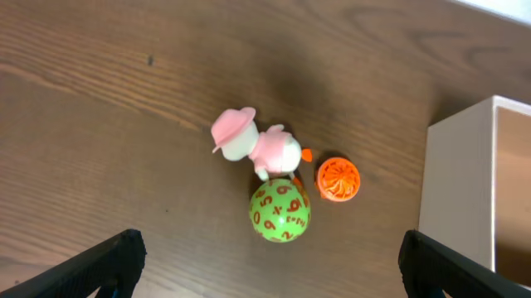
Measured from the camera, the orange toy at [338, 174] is 320 mm away.
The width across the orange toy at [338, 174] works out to 52 mm.
